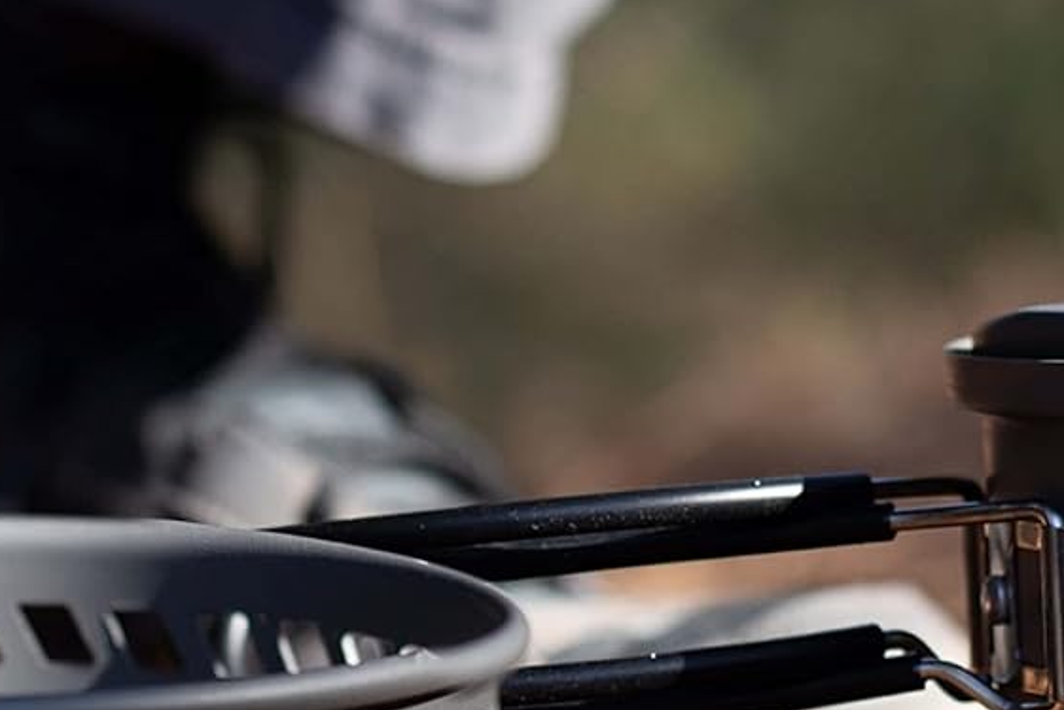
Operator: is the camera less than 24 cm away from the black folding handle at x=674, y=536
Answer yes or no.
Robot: No
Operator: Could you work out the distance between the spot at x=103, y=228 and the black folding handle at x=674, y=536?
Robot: Roughly 15.2 cm in a straight line.
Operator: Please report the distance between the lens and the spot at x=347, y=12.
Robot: Somewhere near 67.1 cm.
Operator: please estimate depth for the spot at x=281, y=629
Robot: I'd estimate 55.0 cm.
